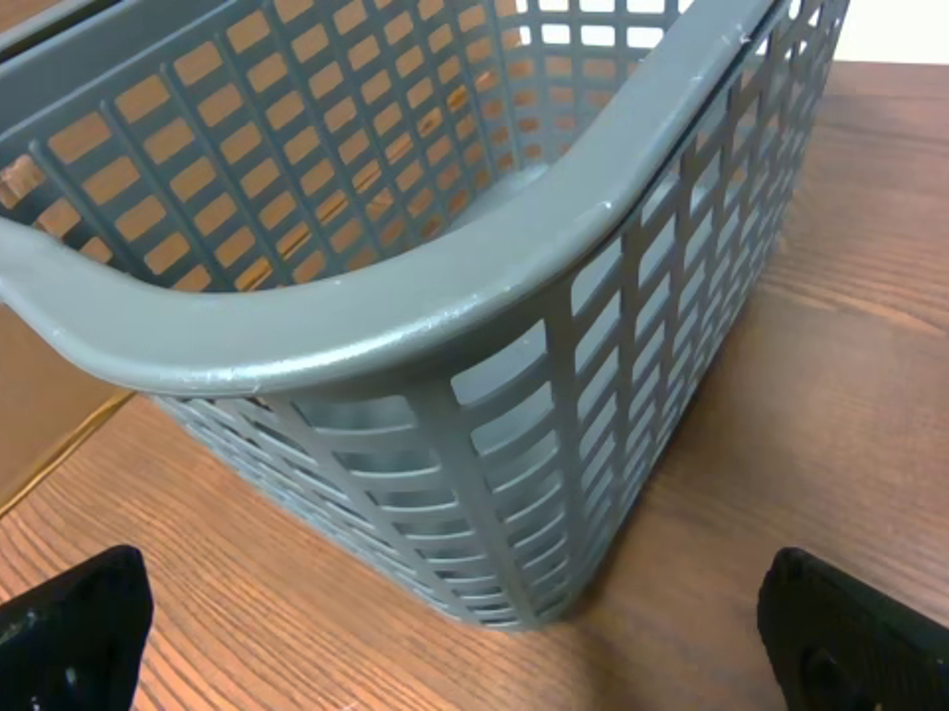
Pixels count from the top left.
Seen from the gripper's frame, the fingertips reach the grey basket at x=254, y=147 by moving 0.11 m to the left, 0.02 m up and 0.32 m forward.
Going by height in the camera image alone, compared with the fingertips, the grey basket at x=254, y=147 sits higher.
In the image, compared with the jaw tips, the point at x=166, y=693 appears lower.
